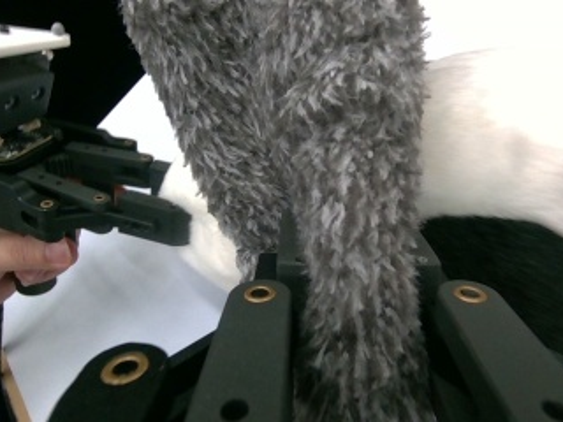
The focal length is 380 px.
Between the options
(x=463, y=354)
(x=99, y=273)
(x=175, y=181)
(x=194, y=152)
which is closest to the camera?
(x=463, y=354)

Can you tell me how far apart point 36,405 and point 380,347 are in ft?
1.197

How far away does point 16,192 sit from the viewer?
0.620 feet

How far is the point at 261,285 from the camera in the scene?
0.250 ft

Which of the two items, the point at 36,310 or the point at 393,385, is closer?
the point at 393,385

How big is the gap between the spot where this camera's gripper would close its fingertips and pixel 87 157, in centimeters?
18.4

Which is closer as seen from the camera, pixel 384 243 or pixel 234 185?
pixel 384 243

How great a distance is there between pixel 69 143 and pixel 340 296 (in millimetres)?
226

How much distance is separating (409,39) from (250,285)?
56 mm

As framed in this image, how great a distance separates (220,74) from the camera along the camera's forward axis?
94mm

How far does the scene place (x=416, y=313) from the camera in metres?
0.071

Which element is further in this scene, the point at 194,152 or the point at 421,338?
the point at 194,152

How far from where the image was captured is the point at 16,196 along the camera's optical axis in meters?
0.189

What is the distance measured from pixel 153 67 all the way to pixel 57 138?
165 millimetres

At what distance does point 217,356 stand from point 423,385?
0.131ft

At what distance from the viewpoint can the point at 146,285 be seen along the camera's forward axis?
33.3 cm

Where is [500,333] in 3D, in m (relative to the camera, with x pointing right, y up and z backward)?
(0.035, -0.020, -0.059)

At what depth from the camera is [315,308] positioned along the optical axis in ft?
0.245

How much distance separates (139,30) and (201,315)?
0.233 m

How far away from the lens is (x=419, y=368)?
0.070 m

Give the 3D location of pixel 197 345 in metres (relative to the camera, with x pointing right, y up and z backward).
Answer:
(-0.015, -0.025, -0.072)

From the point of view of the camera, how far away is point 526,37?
269mm

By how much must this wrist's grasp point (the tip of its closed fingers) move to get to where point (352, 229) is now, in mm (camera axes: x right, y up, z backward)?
(-4, 3, 41)

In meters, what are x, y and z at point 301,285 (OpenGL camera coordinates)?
(0.004, -0.015, -0.078)

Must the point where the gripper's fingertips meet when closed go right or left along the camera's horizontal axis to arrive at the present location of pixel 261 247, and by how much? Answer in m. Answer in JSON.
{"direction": "left", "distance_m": 0.023}

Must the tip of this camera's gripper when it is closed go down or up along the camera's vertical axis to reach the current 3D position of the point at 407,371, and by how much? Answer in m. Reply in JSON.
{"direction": "down", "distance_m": 0.024}

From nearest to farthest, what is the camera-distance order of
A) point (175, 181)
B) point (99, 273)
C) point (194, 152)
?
point (194, 152)
point (175, 181)
point (99, 273)
